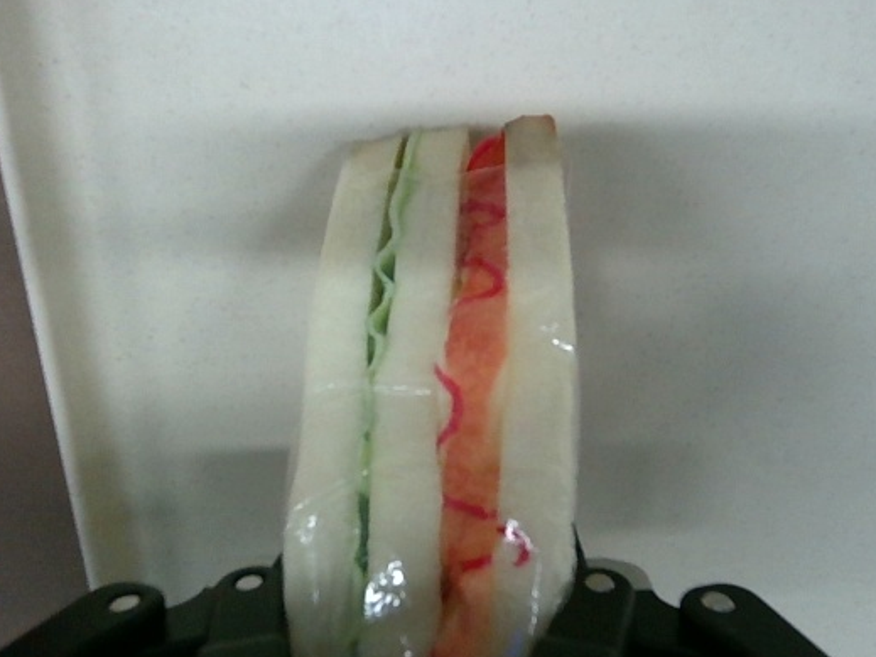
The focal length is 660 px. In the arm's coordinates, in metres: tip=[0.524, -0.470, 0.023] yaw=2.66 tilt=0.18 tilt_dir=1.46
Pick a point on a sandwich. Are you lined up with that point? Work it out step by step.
Sandwich: pixel (439, 406)
Spot straight below the gripper: (445, 479)
Offset right in the image ≈ 0.000 m
Offset up in the image ≈ 0.053 m
Image right, in the arm's axes = (cos(yaw), sin(yaw)) = (cos(2.66), sin(2.66)) = (-0.886, 0.463)
Image up, in the arm's axes = (-sin(yaw), cos(yaw)) = (-0.463, -0.886)
Move = offset right × image right + offset up × image up = 0.000 × (-0.886, 0.463) + 0.053 × (-0.463, -0.886) = (-0.025, -0.047) m
Target = tip + move = (0.524, -0.470) + (-0.025, -0.047) = (0.499, -0.517) m
Distance to move = √((-0.025)² + (-0.047)²) = 0.053 m
Lined up (within 0.02 m)? 0.053 ≥ 0.02, so no
